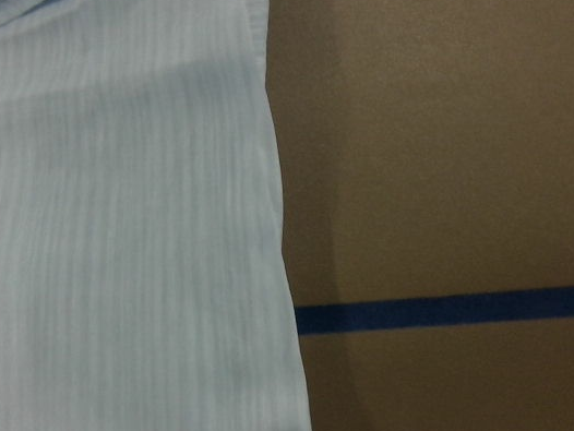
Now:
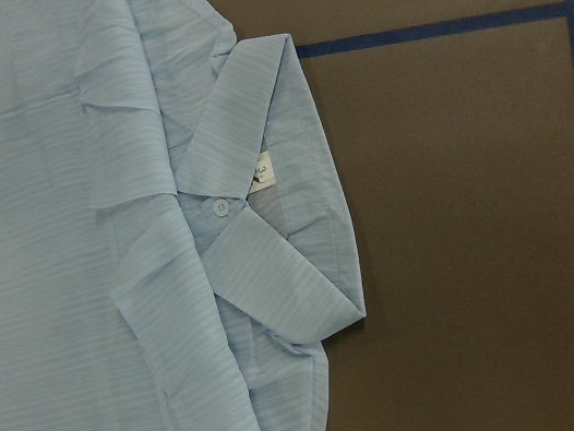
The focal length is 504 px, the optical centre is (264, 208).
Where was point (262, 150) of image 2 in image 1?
out of view
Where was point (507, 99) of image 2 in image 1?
out of view
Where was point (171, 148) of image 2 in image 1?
out of view
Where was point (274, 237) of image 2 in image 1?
out of view
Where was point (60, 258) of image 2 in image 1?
out of view
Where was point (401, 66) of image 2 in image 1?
[531, 377]
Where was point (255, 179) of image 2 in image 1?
out of view
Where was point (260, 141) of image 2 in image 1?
out of view
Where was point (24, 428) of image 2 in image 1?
out of view
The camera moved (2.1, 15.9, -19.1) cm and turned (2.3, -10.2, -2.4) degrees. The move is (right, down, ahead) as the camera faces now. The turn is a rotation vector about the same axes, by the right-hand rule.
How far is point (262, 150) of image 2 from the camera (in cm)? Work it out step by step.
Same point in image 1: out of view, so can't triangulate
Estimated depth ~ 34.8 cm
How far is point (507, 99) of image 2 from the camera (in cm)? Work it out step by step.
Same point in image 1: out of view, so can't triangulate
Estimated depth ~ 31.0 cm
